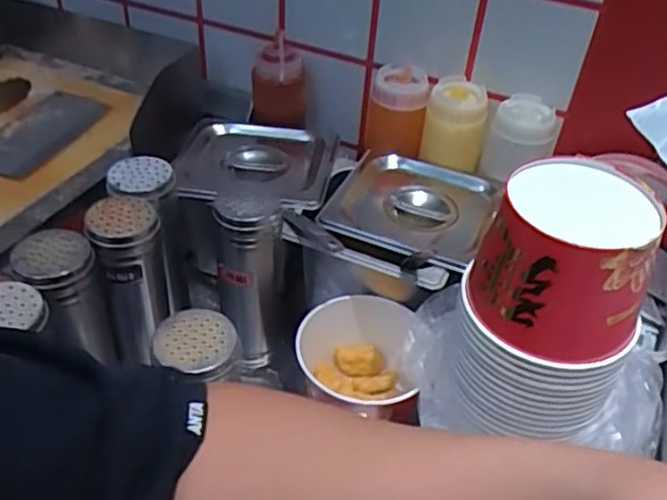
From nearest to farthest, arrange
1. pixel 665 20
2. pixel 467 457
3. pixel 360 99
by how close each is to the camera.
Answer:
1. pixel 467 457
2. pixel 665 20
3. pixel 360 99

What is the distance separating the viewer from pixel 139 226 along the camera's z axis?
0.557 meters

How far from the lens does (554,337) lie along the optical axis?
435 millimetres

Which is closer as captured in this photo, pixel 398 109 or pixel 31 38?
pixel 398 109

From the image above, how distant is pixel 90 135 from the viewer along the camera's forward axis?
30.87 inches

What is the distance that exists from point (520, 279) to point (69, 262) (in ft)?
1.127

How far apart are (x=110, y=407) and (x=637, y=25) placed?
1.986ft

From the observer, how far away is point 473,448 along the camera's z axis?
244 millimetres

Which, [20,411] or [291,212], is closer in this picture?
[20,411]

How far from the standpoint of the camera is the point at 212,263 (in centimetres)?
81.4

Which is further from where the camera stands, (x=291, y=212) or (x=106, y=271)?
(x=291, y=212)

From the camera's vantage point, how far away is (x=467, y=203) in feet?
2.380

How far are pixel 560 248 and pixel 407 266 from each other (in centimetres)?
21.8

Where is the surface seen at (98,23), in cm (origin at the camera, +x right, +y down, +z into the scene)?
(-31.3, -30.2, 87.3)

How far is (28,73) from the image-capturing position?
85.2 centimetres

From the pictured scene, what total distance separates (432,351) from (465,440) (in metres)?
0.323

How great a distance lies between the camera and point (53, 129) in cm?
79.3

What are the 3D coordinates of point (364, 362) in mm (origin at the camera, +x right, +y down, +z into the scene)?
(33, 118, 681)

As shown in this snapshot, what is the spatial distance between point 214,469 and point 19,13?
863mm

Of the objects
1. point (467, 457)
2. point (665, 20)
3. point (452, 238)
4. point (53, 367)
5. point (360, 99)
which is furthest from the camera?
point (360, 99)

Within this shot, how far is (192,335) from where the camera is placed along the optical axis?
1.553 ft

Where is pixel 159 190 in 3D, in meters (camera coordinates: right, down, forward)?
(-0.160, -0.055, 0.602)

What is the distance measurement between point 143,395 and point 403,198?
44.9cm
